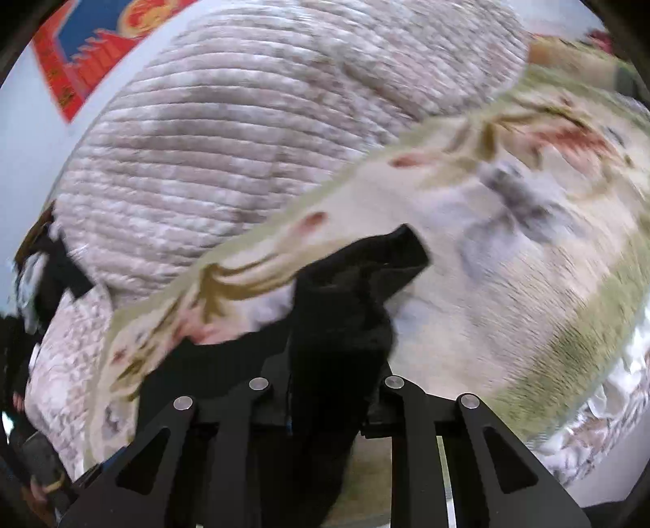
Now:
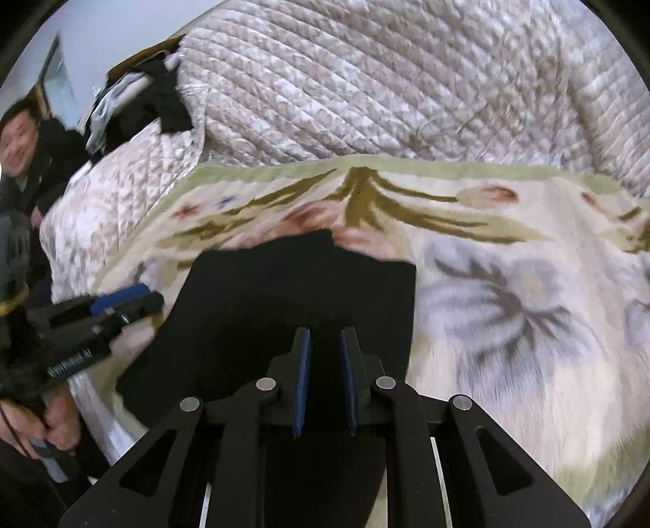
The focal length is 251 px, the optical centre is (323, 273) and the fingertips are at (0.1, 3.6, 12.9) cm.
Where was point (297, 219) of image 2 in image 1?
[175, 334]
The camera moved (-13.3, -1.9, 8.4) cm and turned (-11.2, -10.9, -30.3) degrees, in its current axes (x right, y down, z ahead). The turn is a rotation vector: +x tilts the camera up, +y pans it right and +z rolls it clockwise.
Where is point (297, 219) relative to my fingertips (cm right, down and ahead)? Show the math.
Same point in image 1: (175, 334)
Lens distortion: too large to triangulate
Depth ≈ 28.5 cm
Right of the camera = (x − centre x) × depth / focal length = (297 − 323) × 28.5 / 251 = -3.0 cm
Down from the camera = (y − centre y) × depth / focal length = (219 − 273) × 28.5 / 251 = -6.1 cm
From the fingertips = (right, down, depth) − fingertips = (-3.0, -6.1, 28.5) − (0.1, 3.6, 12.9) = (-3.1, -9.7, 15.6) cm
Is that point where the fingertips would close? no
